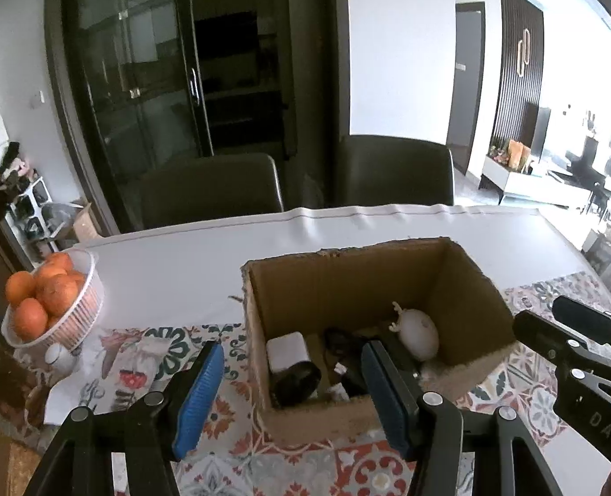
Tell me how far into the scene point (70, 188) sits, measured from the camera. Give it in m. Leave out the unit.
1.204
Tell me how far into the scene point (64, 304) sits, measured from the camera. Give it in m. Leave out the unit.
0.297
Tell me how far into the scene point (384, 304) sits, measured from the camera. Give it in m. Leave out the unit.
0.330
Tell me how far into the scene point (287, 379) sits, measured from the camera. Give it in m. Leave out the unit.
0.234
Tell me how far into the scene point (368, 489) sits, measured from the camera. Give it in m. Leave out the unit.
0.199
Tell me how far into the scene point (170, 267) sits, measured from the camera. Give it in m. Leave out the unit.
0.483
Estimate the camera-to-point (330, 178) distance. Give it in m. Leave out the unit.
1.702
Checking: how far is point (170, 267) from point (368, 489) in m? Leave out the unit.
0.489
